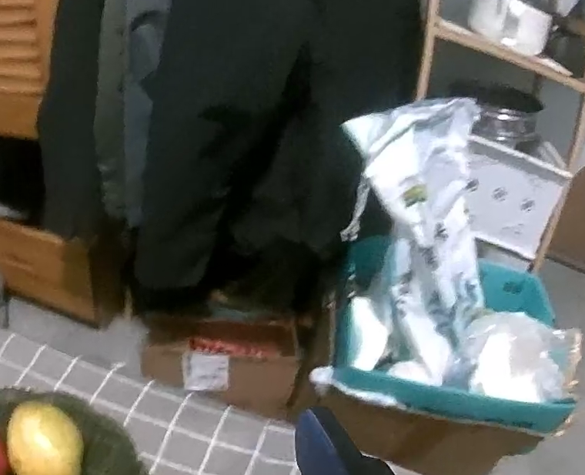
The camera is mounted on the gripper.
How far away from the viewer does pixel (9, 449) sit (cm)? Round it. Depth: 30 cm.
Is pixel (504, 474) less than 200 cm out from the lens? yes
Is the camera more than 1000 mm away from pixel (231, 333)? no
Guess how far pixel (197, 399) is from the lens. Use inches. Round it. Looks like 17 in.
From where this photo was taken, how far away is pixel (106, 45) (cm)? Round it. 53 cm or so.
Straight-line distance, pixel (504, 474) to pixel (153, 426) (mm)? Looks like 816 mm.
